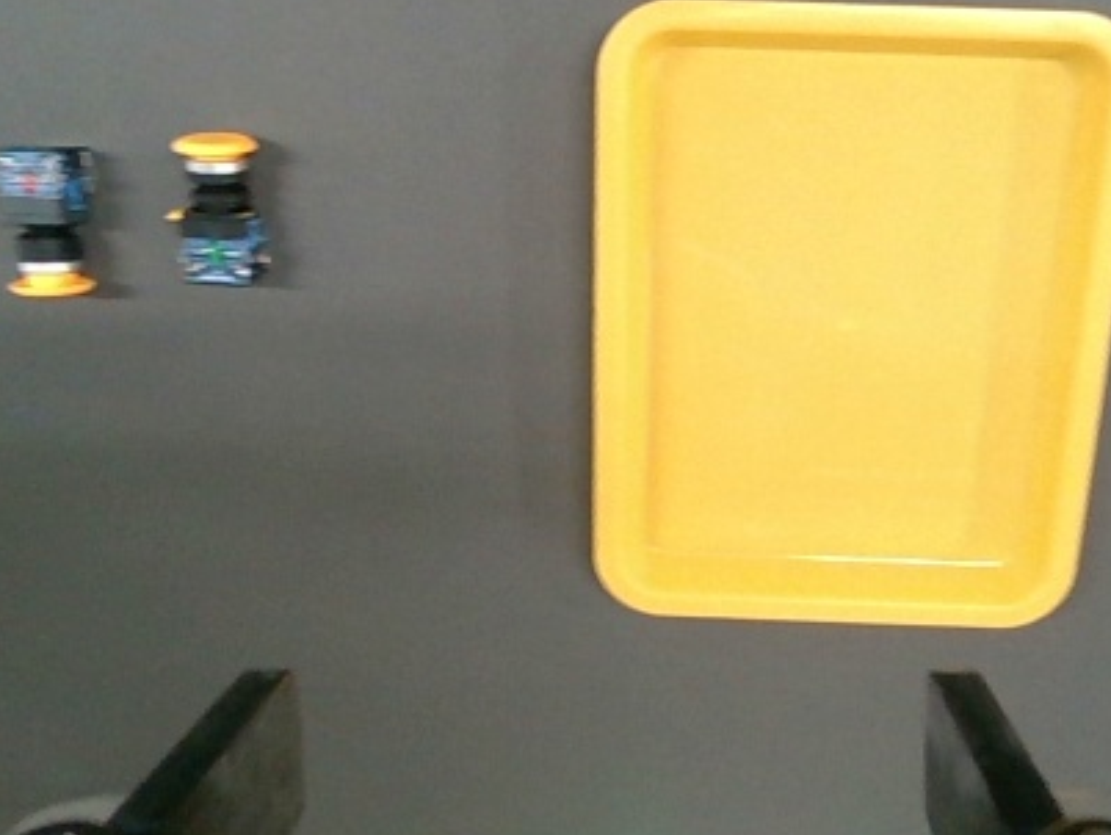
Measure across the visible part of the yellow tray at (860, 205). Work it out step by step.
Real size ~ 33.2 cm
Edges: (852, 622), (874, 5)
Apparent size = sqrt((874 - 852)**2 + (622 - 5)**2) = 617 px
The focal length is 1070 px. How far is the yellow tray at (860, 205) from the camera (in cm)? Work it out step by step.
Distance = focal length * real size / apparent size = 1070 * 33.2 / 617 = 57.6 cm
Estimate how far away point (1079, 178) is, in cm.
54.5
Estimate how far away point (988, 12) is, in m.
0.51
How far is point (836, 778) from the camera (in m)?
0.67
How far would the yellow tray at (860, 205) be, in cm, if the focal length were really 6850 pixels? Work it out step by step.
Distance = focal length * real size / apparent size = 6850 * 33.2 / 617 = 368.6 cm
